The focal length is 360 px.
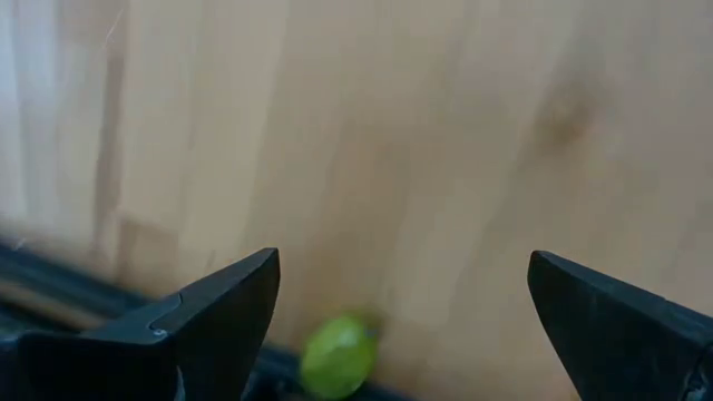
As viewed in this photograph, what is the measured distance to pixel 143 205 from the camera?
0.247 m

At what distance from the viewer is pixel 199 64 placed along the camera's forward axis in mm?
209

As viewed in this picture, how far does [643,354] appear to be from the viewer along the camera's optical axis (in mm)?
63

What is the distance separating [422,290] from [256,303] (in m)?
0.156

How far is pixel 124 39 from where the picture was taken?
0.695 feet

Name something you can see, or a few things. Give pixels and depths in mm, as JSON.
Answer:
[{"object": "lime", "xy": [338, 355], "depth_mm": 218}]

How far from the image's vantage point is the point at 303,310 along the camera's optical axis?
252 millimetres

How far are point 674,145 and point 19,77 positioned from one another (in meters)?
0.387

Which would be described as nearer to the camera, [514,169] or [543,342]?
[514,169]

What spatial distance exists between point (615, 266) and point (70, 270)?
37.7 cm

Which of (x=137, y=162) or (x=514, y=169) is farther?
(x=137, y=162)

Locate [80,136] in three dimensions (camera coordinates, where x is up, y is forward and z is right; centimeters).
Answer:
(4.5, 23.8, -18.6)

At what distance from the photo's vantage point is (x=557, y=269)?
87 mm

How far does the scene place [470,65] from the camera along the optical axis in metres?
0.186

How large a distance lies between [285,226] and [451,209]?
0.105 meters

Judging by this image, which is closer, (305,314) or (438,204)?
(438,204)

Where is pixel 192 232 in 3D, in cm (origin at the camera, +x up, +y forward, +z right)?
(-1.9, 24.7, -11.5)

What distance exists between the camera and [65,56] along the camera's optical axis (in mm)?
221
